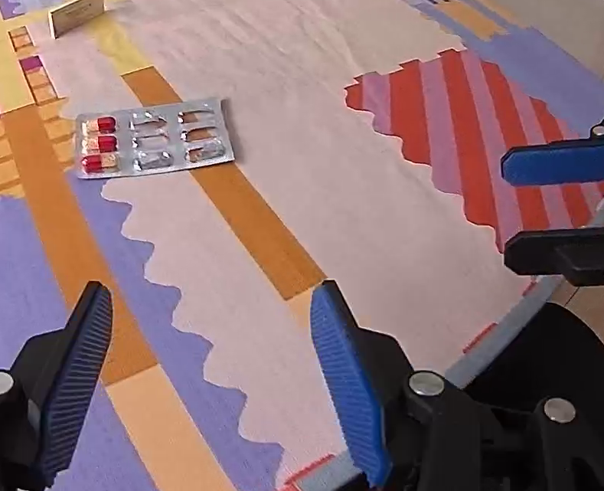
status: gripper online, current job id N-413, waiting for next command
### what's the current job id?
the current job id is N-413.

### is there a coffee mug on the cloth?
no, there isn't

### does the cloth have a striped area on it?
yes, there's a part with red and pink stripes.

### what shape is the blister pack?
it's a flat rectangle.

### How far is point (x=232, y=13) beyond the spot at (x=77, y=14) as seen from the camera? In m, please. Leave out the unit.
0.048

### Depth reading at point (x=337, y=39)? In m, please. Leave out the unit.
0.361

